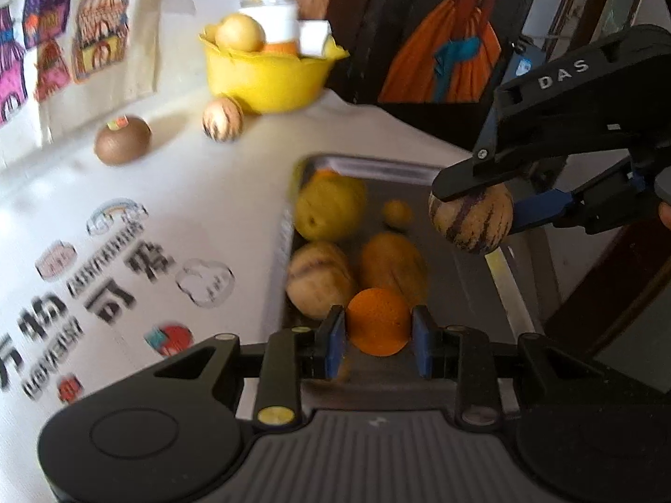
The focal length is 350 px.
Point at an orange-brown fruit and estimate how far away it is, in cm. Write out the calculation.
Position in the image: (392, 264)
Edge pixels: (360, 252), (427, 279)
Apparent size = sqrt((427 - 360)**2 + (279 - 252)**2) = 72 px
True size ~ 4.8 cm
Distance = focal length * true size / apparent size = 350 * 4.8 / 72 = 23.3 cm
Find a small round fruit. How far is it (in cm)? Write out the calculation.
Position in the image: (397, 213)
Edge pixels: (383, 207), (410, 221)
Apparent size = sqrt((410 - 383)**2 + (221 - 207)**2) = 30 px
True size ~ 2.8 cm
Distance = focal length * true size / apparent size = 350 * 2.8 / 30 = 32.7 cm
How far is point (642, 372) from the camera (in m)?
0.546
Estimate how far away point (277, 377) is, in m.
0.073
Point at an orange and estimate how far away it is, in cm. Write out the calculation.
Position in the image: (378, 321)
Edge pixels: (377, 356), (379, 288)
Apparent size = sqrt((379 - 377)**2 + (356 - 288)**2) = 68 px
True size ~ 3.0 cm
Distance = focal length * true size / apparent size = 350 * 3.0 / 68 = 15.4 cm
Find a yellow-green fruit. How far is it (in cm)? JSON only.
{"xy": [330, 206], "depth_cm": 25.5}
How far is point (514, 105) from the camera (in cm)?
11.8
